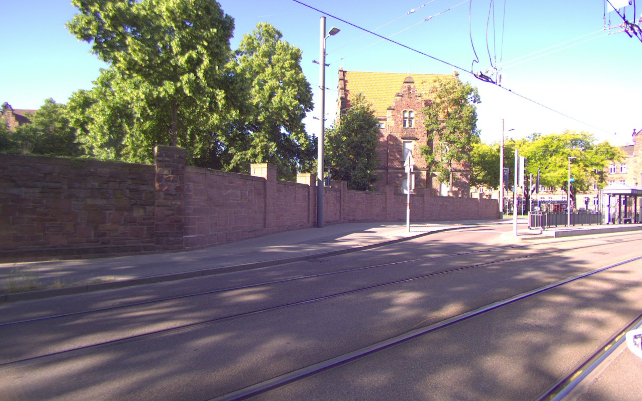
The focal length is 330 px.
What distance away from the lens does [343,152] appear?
26824 mm

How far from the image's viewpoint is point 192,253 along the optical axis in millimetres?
8547

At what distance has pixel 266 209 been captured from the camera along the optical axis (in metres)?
13.0

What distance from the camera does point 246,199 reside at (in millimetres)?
11912

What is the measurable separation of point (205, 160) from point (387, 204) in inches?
1033

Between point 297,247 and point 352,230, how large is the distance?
5.65 m

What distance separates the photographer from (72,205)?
784 centimetres

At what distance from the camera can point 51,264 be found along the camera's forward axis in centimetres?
697

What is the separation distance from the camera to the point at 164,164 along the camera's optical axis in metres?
8.85

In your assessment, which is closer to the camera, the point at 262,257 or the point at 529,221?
the point at 262,257

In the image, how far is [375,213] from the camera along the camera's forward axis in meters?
23.6

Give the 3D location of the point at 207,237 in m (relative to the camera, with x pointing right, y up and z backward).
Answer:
(-3.48, -0.99, -9.91)

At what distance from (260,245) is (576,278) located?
7.88 m

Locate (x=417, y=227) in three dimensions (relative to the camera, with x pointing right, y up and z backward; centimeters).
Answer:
(525, -132, -1829)

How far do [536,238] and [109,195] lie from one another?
1661 cm

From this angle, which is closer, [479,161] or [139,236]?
[139,236]

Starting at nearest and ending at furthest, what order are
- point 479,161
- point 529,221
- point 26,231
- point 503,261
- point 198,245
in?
point 26,231
point 503,261
point 198,245
point 529,221
point 479,161

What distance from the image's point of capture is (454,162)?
44.4m

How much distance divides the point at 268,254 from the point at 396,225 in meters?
11.8

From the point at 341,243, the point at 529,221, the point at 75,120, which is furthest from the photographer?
the point at 529,221

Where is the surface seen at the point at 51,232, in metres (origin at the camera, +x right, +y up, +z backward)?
(-6.30, -0.65, -7.62)

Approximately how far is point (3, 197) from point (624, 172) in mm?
106320

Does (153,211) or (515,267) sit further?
(153,211)
